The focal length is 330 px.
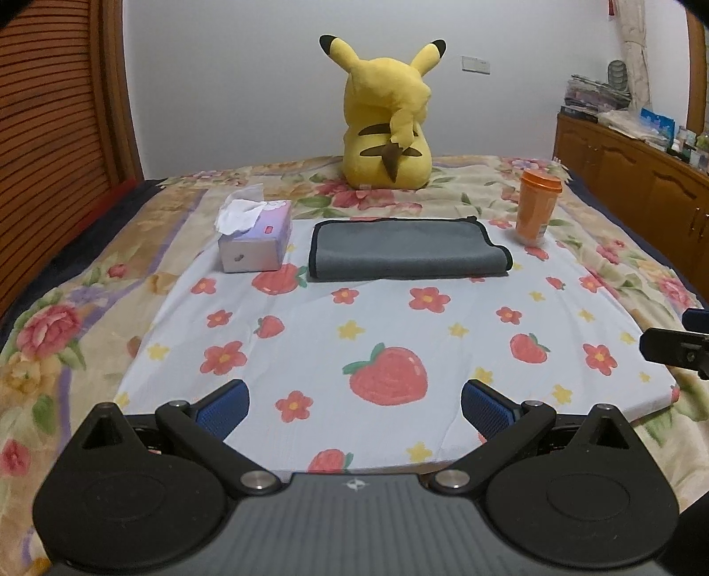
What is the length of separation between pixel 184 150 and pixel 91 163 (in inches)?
44.42

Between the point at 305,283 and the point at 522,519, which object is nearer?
the point at 522,519

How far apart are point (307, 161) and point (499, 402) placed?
1060 mm

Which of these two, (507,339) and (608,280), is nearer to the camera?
(507,339)

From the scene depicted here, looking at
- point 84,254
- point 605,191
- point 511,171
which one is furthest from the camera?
point 605,191

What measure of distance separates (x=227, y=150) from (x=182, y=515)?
193.4cm

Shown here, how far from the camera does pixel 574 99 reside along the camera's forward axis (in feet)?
4.455

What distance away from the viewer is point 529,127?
1596 mm

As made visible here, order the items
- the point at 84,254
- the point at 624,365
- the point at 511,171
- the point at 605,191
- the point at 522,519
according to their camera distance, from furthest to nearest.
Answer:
1. the point at 605,191
2. the point at 511,171
3. the point at 84,254
4. the point at 624,365
5. the point at 522,519

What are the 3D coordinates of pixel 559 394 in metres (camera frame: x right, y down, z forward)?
(0.210, 0.092, 0.290)

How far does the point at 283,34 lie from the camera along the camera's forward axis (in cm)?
122.3

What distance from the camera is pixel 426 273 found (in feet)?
1.499

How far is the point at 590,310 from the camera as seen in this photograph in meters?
0.398

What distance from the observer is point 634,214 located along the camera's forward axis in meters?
1.099

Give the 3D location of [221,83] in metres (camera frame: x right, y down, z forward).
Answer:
(-0.727, -1.183, 1.350)

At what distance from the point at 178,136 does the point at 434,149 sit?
1481mm

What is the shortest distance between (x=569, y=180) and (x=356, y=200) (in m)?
0.807

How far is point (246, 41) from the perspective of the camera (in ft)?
3.995

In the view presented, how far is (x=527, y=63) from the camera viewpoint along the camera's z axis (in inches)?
52.39

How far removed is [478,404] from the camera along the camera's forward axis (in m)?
0.123

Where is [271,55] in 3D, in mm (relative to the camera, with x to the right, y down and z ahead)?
(-447, -1293, 1290)

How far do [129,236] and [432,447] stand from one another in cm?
69.4
